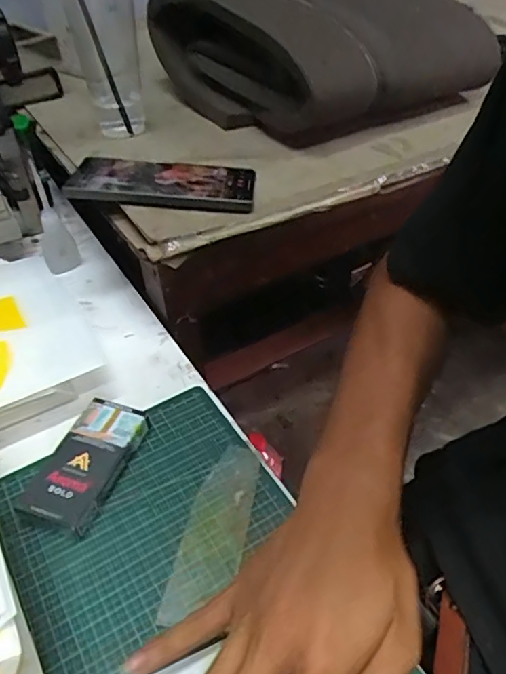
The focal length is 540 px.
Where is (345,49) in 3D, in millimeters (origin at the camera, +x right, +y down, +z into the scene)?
(91, -282, 531)

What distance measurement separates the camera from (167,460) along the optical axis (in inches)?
15.43

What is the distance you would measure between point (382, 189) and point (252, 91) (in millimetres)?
452

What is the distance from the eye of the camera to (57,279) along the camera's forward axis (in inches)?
22.03

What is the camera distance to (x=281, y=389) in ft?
4.334

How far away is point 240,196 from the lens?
0.472m

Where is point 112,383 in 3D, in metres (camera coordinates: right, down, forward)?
(-0.117, 0.039, 0.454)

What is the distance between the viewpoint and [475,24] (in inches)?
24.81

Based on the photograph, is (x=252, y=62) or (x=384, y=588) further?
(x=252, y=62)

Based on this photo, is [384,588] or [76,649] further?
[76,649]

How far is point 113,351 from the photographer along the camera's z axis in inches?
18.92

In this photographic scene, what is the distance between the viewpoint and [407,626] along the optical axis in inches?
10.21

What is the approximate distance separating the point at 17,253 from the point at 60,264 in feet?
0.182

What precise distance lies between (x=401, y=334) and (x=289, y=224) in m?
0.162

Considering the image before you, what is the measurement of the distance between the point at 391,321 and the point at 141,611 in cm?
24.7

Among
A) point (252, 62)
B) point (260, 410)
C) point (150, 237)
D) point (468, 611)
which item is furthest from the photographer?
point (260, 410)

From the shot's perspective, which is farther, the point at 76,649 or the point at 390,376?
the point at 390,376

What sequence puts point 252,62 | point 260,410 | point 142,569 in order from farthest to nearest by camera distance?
point 260,410 > point 252,62 > point 142,569

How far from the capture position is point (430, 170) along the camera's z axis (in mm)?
541

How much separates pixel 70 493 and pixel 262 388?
946mm

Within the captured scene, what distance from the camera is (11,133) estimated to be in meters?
0.562

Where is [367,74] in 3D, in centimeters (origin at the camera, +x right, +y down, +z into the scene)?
(11.8, -26.9, 55.4)

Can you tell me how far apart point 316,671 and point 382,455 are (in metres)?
0.116
